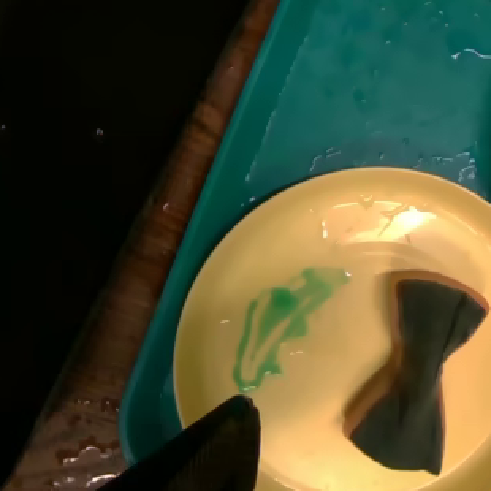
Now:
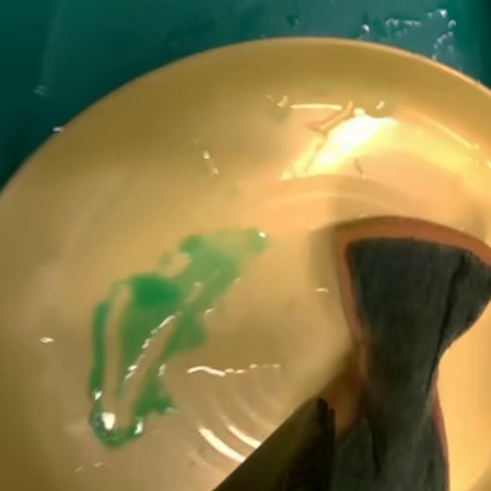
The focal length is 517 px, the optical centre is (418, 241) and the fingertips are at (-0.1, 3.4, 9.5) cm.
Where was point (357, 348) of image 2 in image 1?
[396, 350]
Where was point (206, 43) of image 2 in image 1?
[332, 163]
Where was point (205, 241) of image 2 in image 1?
[315, 272]
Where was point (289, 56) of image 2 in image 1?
[375, 175]
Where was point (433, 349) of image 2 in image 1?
[440, 350]
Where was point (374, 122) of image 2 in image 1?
[420, 214]
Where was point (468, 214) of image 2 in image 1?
[472, 275]
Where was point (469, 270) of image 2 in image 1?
[466, 303]
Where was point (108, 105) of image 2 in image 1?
[282, 194]
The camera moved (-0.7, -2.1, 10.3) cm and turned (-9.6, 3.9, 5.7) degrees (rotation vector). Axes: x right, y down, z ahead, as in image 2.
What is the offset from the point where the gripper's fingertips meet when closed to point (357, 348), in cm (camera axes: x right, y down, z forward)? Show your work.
Match in image 1: (396, 350)
Lens distortion: small
Corrected for the turn = (396, 350) rotated by (9.6, -3.9, -5.7) degrees = (368, 266)
Shift in y = 266 − 348 = -82 px
Pixels from centre = 266 − 241 = 25 px
Depth = (focal length × move down − pixels from centre × move ahead) ÷ shift = (517 × (-2.1) − 25 × 10.3) ÷ (-82) = (-1085.7 − 257.5) ÷ (-82) = -1343.2 ÷ (-82) = 16.4 cm
Right of the camera = (x − centre x) × depth ÷ focal length = (357 − 418) × 16.4 ÷ 517 = -1.9 cm
Down from the camera = (y − centre y) × depth ÷ focal length = (348 − 241) × 16.4 ÷ 517 = 3.4 cm
Offset = (right, down, depth) − fingertips = (-1.9, 3.4, 16.4) − (-0.1, 3.4, 9.5) = (-1.8, 0.0, 6.9) cm
Between the fingers? no
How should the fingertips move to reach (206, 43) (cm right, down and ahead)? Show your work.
Match in image 1: (332, 163)
Lens distortion: small
Corrected for the turn = (332, 163) rotated by (9.6, -3.9, -5.7) degrees = (279, 81)
Shift in x = 279 − 206 = 73 px
Pixels from centre = 279 − 418 = -139 px
Depth = (focal length × move right − pixels from centre × move ahead) ÷ shift = (517 × (-0.7) − (-139) × 10.3) ÷ 73 = (-361.9 − (-1431.7)) ÷ 73 = 1069.8 ÷ 73 = 14.7 cm
Right of the camera = (x − centre x) × depth ÷ focal length = (206 − 418) × 14.7 ÷ 517 = -6.0 cm
Down from the camera = (y − centre y) × depth ÷ focal length = (43 − 241) × 14.7 ÷ 517 = -5.6 cm
Offset = (right, down, depth) − fingertips = (-6.0, -5.6, 14.7) − (-0.1, 3.4, 9.5) = (-5.9, -9.0, 5.2) cm
Between the fingers? no
